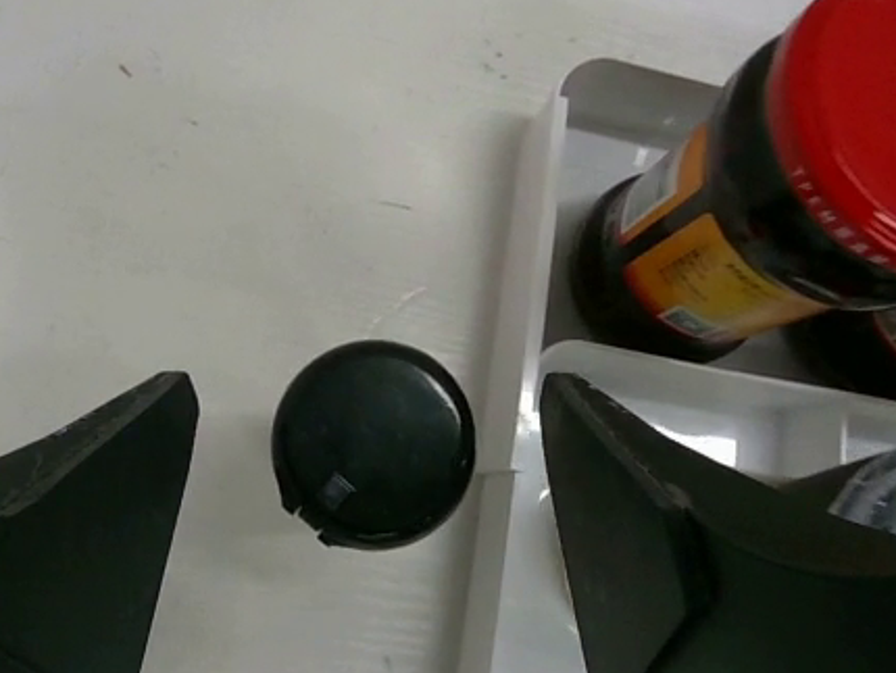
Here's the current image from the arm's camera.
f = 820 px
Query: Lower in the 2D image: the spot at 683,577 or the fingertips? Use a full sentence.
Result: In the 2D image, the spot at 683,577 appears lower than the fingertips.
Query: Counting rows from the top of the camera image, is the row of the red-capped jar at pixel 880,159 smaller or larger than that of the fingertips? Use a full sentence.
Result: The row number is smaller for the red-capped jar at pixel 880,159.
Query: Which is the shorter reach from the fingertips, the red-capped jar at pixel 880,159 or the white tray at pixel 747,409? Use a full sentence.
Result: Of the two candidates, the red-capped jar at pixel 880,159 and the white tray at pixel 747,409, the one nearest the TCP is the red-capped jar.
